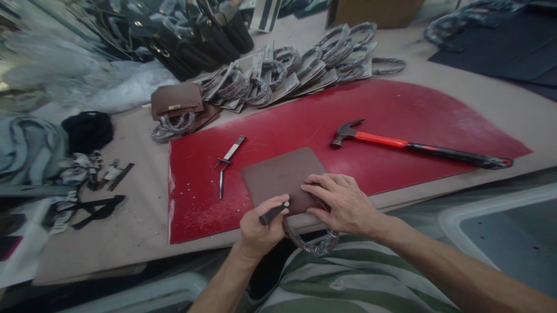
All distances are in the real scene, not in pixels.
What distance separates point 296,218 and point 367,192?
6.38 inches

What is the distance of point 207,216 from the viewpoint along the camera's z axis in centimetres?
31.7

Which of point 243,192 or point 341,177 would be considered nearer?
point 341,177

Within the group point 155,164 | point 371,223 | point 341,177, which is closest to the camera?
point 371,223

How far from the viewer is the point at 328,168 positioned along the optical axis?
302 mm

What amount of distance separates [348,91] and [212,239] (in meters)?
0.613

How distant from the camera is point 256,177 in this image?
331 millimetres

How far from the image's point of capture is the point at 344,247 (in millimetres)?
296

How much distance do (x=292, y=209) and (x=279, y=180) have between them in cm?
8.2

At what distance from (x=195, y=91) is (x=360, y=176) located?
2.055 ft

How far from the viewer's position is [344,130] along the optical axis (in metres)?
0.312

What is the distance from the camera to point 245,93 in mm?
449

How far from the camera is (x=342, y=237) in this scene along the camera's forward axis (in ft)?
1.095

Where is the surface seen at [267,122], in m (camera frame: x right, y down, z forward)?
(-0.014, -0.136, 0.408)

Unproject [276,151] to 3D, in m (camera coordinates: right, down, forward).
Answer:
(0.012, -0.017, 0.350)

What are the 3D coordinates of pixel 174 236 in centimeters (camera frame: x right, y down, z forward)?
(-22.3, 24.3, 31.7)

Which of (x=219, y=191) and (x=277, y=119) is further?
(x=277, y=119)

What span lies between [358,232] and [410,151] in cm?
24.3

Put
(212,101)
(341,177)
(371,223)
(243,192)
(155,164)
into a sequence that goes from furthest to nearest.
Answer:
(212,101) → (155,164) → (243,192) → (341,177) → (371,223)

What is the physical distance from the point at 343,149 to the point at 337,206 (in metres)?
0.165

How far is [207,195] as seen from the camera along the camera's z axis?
0.343 metres

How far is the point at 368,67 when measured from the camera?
1.336 feet
